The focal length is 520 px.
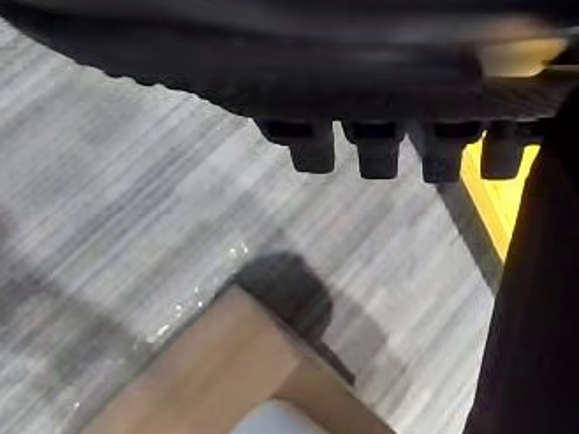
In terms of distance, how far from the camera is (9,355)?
670 millimetres

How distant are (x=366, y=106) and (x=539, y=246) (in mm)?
36

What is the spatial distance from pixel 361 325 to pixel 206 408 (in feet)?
1.386

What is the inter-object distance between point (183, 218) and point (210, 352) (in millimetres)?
169

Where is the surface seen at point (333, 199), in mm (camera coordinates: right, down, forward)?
(68, -27, 818)

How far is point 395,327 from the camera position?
1051mm

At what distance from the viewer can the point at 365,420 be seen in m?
0.564

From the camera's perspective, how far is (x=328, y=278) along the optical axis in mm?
881

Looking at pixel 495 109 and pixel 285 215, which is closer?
pixel 495 109

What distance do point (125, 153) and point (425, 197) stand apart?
514 millimetres

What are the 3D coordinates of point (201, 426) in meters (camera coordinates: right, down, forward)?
(-0.093, 0.231, 0.617)

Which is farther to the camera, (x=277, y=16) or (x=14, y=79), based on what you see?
(x=14, y=79)

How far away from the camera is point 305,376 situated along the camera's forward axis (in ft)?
1.870

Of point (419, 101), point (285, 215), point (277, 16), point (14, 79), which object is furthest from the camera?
point (285, 215)

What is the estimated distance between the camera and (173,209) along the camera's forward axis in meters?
0.694

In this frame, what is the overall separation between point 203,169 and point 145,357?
0.261m

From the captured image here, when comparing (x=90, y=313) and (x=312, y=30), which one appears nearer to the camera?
(x=312, y=30)

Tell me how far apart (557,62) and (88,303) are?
698 mm

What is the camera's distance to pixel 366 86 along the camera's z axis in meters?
0.069

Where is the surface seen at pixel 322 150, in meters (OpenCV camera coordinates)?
(0.009, -0.017, 0.136)

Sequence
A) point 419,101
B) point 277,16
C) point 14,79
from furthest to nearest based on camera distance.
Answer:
point 14,79, point 419,101, point 277,16

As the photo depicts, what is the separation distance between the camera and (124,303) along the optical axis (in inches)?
28.06

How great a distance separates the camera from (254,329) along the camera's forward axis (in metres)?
0.651
